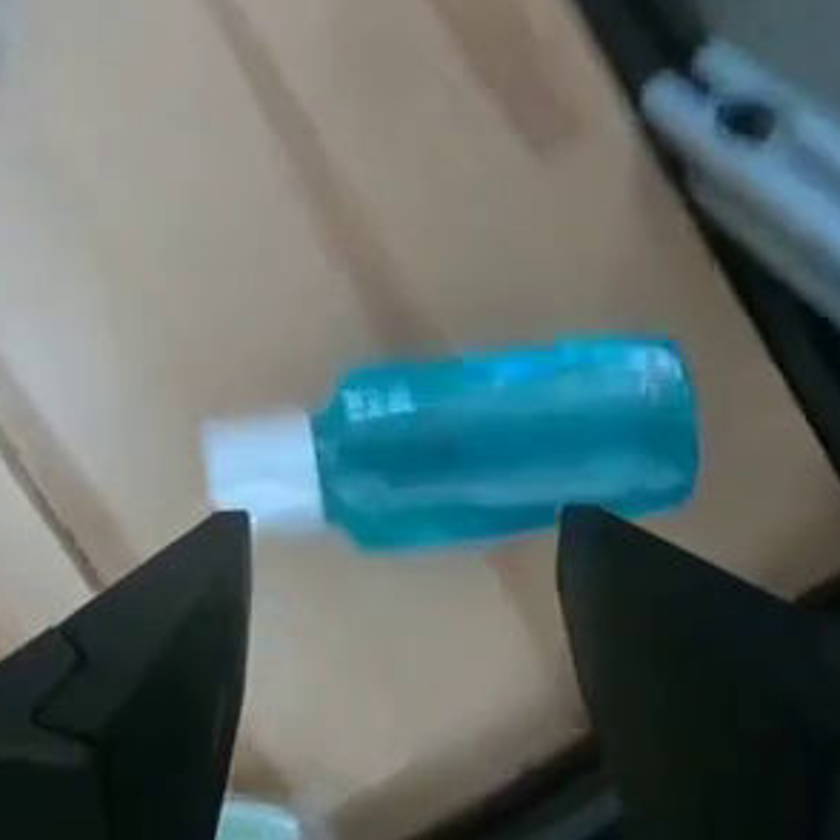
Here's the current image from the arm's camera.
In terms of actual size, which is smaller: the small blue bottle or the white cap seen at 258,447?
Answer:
The white cap
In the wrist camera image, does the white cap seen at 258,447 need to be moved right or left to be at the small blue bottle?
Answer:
Right
